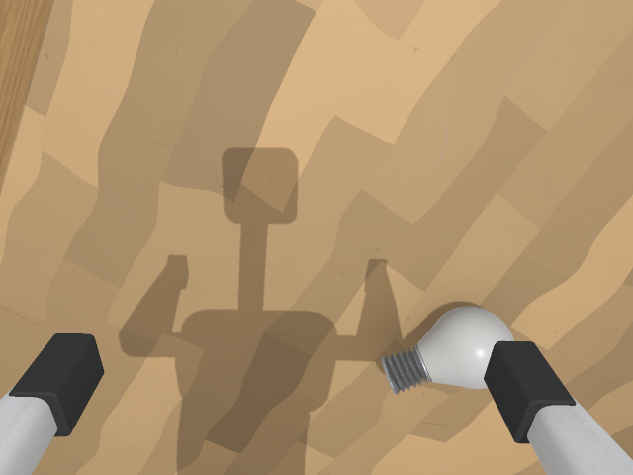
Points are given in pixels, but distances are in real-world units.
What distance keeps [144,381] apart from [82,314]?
0.071m

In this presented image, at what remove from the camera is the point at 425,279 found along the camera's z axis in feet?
0.925

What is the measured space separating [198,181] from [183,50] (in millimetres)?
72

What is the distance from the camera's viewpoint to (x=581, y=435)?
0.090 m

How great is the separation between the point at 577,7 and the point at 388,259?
16.8 cm

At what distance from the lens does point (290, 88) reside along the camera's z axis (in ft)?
0.748

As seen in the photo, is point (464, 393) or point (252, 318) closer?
point (252, 318)

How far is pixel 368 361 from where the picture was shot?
31.1 centimetres

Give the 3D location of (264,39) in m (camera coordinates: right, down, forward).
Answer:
(-0.027, -0.104, 0.217)

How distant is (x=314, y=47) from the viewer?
8.66 inches

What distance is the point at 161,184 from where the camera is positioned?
0.249 metres

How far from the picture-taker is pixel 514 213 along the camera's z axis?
0.865ft

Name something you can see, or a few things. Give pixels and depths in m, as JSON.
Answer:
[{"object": "bulb", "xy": [450, 351], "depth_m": 0.256}]

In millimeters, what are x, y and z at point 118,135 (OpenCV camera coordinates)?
(-115, -59, 235)

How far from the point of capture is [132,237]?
0.862 ft

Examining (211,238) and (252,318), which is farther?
(252,318)

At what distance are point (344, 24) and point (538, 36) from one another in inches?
4.01
